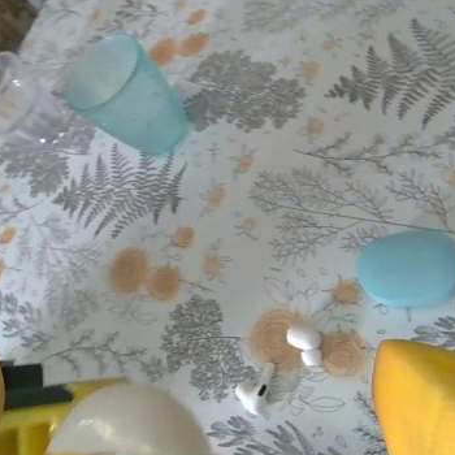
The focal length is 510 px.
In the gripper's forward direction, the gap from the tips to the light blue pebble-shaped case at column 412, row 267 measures 7 in.
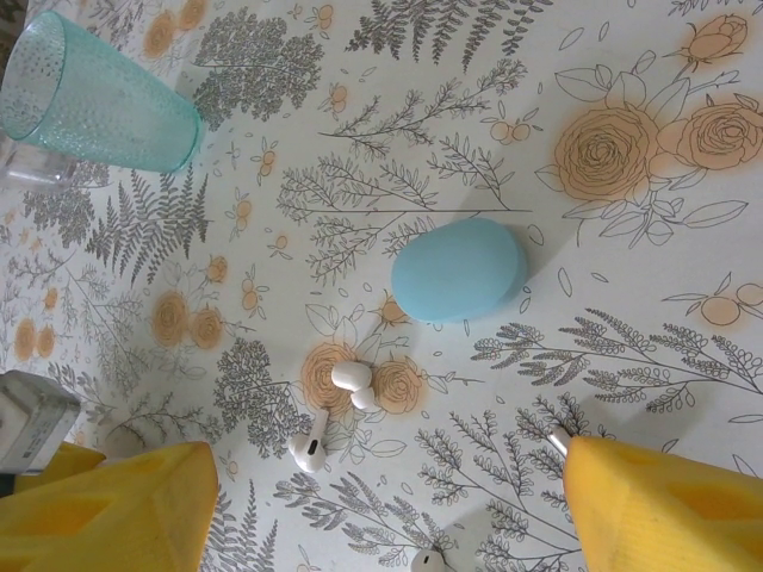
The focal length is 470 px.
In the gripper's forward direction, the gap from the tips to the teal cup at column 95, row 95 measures 8 in.
